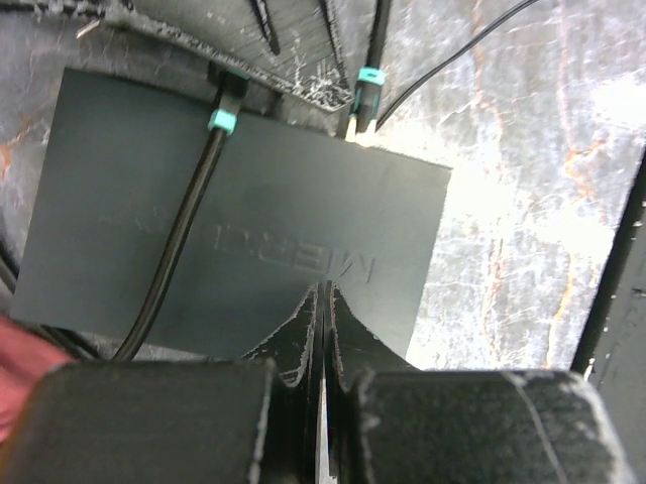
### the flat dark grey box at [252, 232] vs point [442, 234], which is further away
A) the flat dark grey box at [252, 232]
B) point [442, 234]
B) point [442, 234]

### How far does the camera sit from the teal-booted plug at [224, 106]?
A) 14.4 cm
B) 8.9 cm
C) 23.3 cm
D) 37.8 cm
A) 14.4 cm

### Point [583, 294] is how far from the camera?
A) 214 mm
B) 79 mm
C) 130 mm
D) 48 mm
A) 214 mm

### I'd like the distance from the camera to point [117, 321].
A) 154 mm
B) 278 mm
A) 154 mm

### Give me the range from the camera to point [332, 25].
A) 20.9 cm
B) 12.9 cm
B) 12.9 cm

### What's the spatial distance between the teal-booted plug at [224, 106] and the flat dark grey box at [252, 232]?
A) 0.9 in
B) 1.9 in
B) 1.9 in

